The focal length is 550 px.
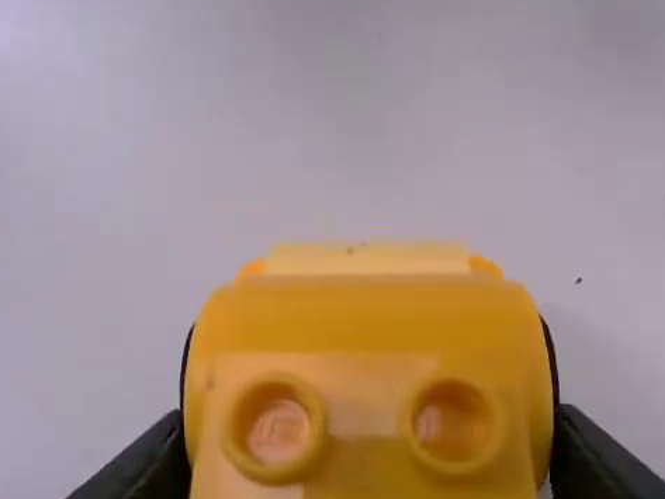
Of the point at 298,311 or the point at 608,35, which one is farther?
the point at 608,35

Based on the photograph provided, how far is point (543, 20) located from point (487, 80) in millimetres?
33

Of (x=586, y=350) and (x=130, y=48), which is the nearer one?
(x=586, y=350)

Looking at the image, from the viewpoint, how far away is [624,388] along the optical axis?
10.7cm

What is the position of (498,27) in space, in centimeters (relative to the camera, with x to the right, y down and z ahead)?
(5.1, -6.8, 16.3)

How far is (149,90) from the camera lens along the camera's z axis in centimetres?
16.1

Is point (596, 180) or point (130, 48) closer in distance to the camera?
point (596, 180)

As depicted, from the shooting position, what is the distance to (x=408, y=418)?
63 millimetres

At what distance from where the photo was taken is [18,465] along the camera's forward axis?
111mm

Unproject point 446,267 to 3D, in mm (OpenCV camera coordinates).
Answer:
(18, 3, 84)

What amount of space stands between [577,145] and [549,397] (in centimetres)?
8.9

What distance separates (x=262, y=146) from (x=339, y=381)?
9.3 centimetres

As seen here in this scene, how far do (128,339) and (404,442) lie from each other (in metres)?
0.08

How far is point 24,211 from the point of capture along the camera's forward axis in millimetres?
143

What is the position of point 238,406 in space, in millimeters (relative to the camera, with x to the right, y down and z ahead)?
(-11, 18, 65)

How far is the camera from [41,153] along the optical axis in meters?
0.15

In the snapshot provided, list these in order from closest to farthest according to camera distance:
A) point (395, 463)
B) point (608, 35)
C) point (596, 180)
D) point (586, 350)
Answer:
point (395, 463)
point (586, 350)
point (596, 180)
point (608, 35)

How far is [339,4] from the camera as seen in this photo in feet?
0.57

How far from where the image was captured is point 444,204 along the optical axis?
13.3 centimetres

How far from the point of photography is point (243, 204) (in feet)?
0.45

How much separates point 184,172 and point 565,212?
3.78 inches

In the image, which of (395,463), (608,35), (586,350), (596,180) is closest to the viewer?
(395,463)
